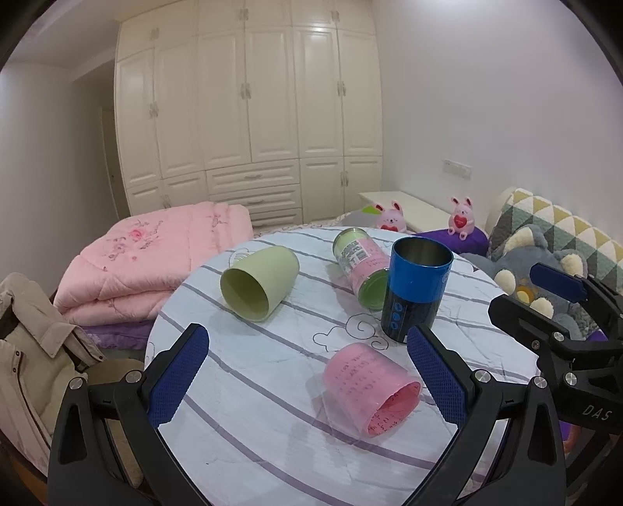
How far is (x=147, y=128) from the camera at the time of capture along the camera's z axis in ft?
4.87

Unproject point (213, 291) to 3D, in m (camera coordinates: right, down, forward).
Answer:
(-0.147, 0.055, 0.361)

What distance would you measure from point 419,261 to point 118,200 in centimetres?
386.7

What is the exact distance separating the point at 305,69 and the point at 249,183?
112.6 cm

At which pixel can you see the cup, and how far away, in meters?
[371, 389], 0.151 meters

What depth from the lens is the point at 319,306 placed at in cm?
32.3

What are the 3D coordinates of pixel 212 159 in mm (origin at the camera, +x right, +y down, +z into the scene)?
(-782, -811, 1766)

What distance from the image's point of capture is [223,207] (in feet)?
4.89

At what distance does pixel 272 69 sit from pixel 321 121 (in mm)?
638

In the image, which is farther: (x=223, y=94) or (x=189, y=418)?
(x=223, y=94)

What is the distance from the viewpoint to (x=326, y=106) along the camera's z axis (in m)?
1.75

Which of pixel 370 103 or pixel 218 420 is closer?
pixel 218 420

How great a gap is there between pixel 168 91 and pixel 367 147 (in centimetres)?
184.9

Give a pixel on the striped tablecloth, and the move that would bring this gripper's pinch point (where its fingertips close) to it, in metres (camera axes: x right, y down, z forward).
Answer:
(253, 389), offset (-0.052, 0.097, 0.078)

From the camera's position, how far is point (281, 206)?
6.839ft

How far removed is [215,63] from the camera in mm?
1376

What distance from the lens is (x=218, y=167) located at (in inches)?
71.36

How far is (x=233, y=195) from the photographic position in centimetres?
195.3

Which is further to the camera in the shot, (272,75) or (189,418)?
(272,75)
